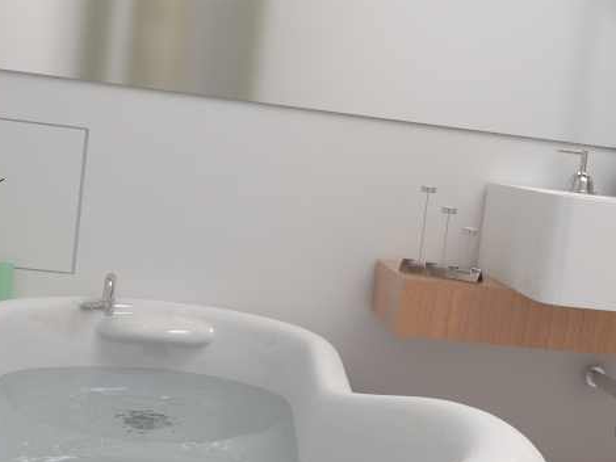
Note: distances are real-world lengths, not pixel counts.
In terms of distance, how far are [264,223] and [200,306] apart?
251 mm

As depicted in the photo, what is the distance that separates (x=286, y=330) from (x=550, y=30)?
0.97m

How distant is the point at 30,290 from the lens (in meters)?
2.71

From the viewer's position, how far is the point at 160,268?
2.73 m

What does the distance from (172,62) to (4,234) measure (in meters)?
0.54

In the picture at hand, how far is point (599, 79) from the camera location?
279cm

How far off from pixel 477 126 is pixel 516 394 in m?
0.67

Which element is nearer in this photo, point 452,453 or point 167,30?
point 452,453

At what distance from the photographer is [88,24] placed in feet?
8.72

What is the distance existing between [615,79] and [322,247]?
0.82 metres

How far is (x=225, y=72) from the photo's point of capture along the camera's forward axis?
270 centimetres

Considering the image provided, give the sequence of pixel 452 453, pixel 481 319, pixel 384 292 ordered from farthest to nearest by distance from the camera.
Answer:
pixel 384 292 > pixel 481 319 > pixel 452 453

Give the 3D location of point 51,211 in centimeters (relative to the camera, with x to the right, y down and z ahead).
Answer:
(-58, -4, 270)

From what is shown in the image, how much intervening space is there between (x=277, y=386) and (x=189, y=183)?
55 cm

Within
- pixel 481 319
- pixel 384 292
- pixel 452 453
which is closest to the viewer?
pixel 452 453

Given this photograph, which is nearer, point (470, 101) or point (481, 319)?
point (481, 319)

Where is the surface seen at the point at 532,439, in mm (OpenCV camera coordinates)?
(559, 519, 2863)

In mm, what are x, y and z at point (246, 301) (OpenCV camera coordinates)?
(-144, 166, 2759)

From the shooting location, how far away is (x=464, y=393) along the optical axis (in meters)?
2.83

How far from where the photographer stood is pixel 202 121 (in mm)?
2712

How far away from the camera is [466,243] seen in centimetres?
280

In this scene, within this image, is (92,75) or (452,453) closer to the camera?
(452,453)

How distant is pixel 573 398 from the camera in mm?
2864
